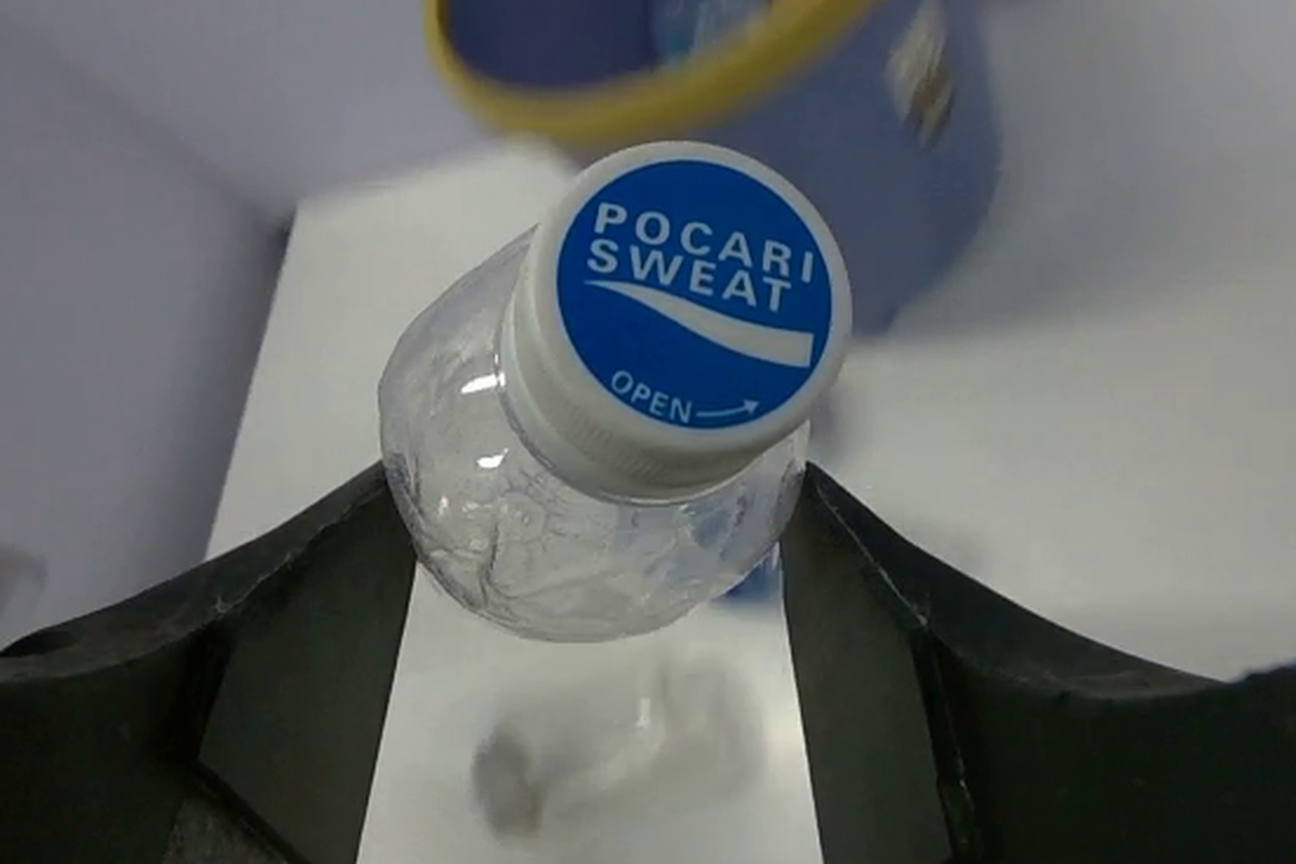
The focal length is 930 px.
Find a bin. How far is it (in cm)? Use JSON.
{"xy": [855, 90], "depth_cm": 35.7}
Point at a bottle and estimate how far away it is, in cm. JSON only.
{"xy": [595, 409], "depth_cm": 9.9}
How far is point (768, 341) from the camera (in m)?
0.10
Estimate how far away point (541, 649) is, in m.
0.59
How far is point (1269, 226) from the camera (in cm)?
46.7
